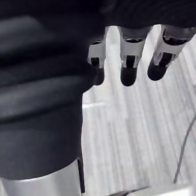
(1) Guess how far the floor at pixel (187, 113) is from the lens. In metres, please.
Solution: The depth is 0.696 m.
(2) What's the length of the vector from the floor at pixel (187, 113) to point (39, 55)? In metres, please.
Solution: I get 0.725 m.
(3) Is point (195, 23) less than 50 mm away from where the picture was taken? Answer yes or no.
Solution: no
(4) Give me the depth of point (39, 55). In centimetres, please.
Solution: It's 5.0 cm away.
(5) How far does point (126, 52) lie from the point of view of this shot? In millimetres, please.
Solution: I'd estimate 154 mm.
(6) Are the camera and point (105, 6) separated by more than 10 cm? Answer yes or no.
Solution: no
